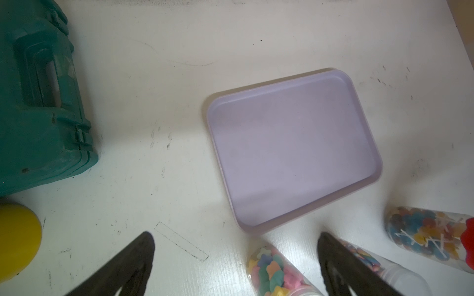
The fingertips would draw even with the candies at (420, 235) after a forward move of 112mm.
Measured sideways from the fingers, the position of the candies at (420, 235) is 293mm right.
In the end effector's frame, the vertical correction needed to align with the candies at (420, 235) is 147mm down.
